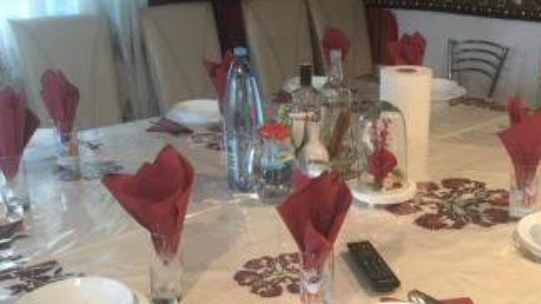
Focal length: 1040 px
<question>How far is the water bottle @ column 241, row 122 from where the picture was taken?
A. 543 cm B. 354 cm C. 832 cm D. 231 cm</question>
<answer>D.</answer>
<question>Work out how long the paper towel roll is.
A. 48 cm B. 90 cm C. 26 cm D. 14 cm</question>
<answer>C.</answer>
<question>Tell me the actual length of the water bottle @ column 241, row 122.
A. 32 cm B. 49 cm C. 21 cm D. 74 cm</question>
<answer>A.</answer>
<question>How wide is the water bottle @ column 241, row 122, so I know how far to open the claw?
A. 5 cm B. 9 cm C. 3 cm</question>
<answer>B.</answer>
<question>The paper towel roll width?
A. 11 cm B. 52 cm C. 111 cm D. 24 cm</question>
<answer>A.</answer>
